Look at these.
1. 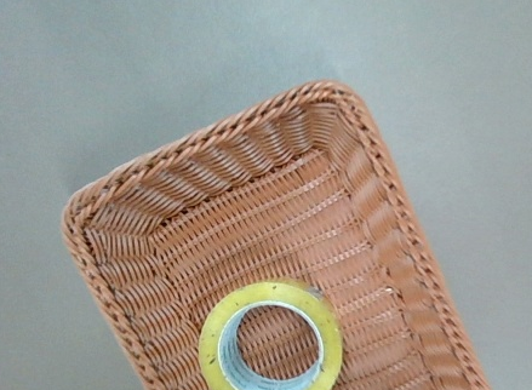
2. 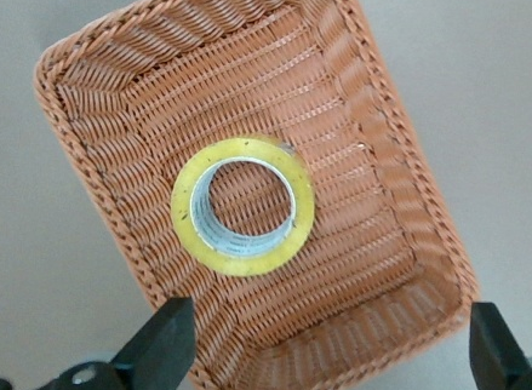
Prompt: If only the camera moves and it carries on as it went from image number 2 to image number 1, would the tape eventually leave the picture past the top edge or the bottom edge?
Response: The bottom edge

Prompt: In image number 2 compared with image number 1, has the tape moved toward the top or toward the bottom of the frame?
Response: Toward the top

